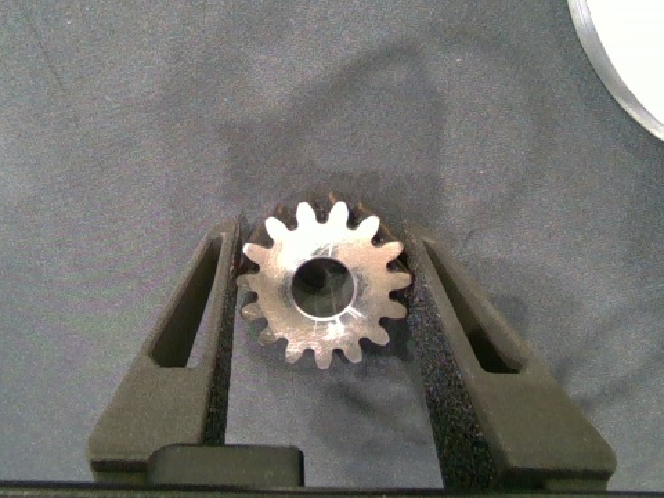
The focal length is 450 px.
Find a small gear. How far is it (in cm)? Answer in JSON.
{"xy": [323, 284], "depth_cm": 12.6}
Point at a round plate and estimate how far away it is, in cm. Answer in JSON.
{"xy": [650, 40], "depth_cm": 10.6}
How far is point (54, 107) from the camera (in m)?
0.127
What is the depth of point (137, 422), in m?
0.067
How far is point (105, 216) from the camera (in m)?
0.133
